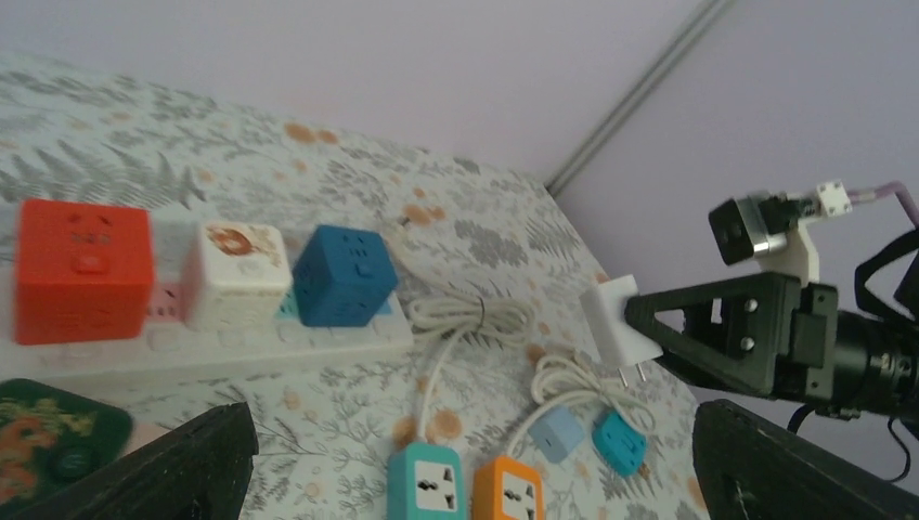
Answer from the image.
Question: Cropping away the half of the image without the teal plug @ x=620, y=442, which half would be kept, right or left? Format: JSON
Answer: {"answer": "right"}

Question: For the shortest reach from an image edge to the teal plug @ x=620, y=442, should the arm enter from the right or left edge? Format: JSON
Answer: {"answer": "right"}

